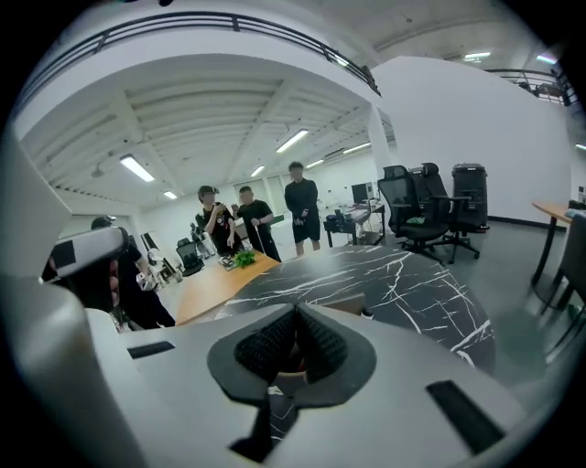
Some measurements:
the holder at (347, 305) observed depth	17.8 cm
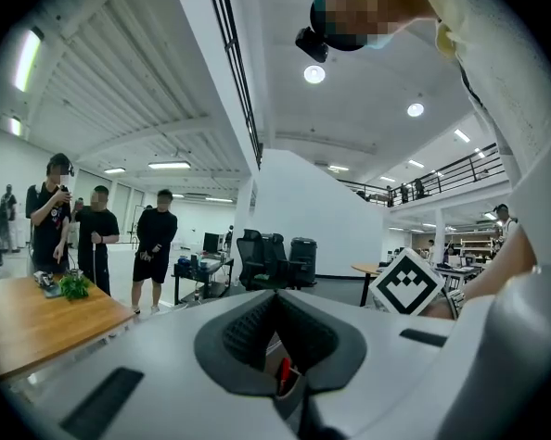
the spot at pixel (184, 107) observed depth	141.8 cm
